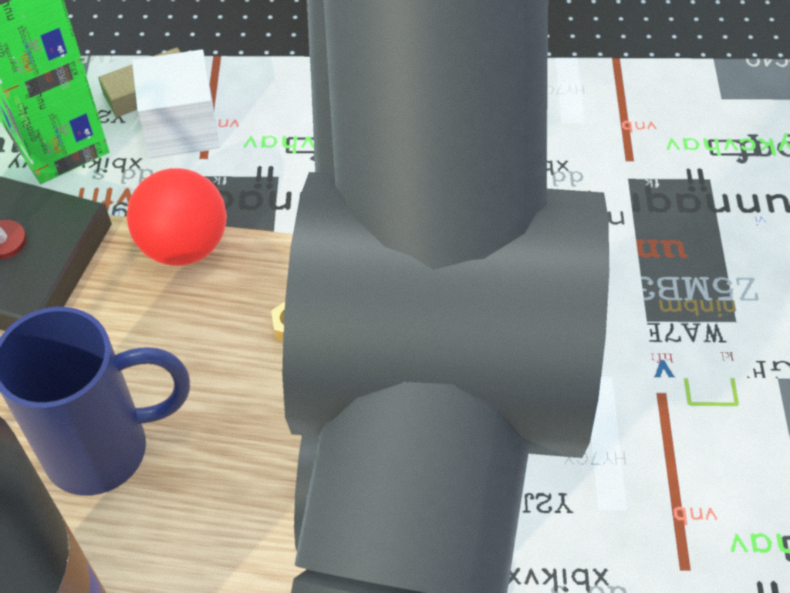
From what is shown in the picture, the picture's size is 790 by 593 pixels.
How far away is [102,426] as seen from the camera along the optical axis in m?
0.667

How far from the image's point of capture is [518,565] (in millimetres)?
695

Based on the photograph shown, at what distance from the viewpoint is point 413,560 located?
26.7 centimetres

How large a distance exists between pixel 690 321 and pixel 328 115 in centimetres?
48.7

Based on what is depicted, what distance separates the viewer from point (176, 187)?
772 mm

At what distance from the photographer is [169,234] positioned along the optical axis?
770 millimetres

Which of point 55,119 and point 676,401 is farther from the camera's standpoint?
point 55,119

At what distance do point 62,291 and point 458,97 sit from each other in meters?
0.580

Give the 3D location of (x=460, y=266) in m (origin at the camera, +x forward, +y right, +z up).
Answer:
(0.274, 0.015, 0.007)

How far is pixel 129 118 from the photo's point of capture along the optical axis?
897mm

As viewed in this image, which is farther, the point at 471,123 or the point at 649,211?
the point at 649,211

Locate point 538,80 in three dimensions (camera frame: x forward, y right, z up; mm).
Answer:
(271, 33, 50)

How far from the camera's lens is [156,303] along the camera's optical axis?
80.0cm

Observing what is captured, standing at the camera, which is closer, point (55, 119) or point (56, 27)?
point (56, 27)

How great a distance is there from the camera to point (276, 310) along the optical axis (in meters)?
0.781

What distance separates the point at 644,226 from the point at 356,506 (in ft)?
1.976

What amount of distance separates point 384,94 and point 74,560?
1.183ft
